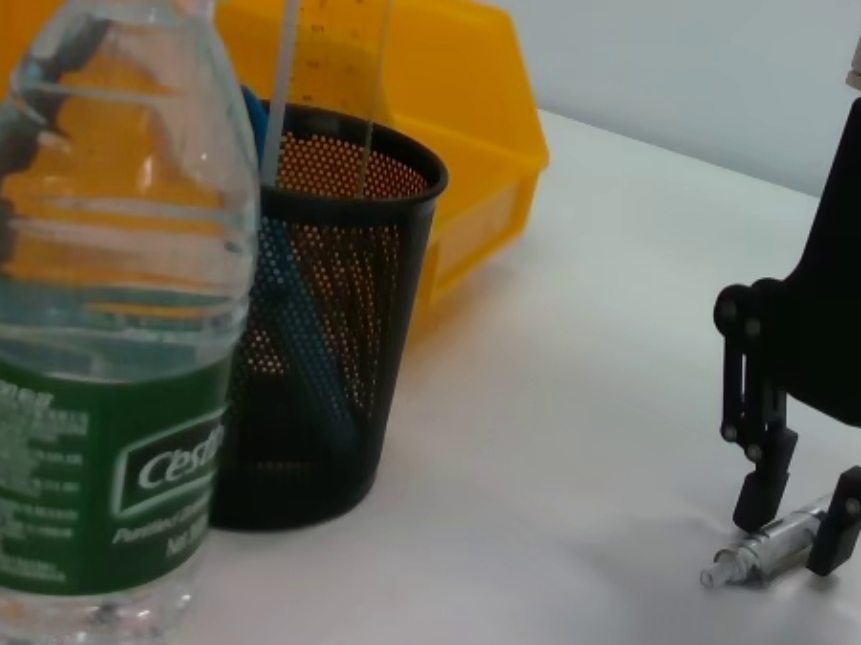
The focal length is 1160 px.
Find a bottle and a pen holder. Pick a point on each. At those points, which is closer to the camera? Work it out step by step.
Bottle: pixel (117, 154), depth ≈ 22.7 cm
Pen holder: pixel (316, 358), depth ≈ 32.0 cm
Compare the depths: 22.7 < 32.0
Answer: bottle
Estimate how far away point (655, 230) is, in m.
0.666
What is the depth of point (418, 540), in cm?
34.7
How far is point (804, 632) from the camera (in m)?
0.351
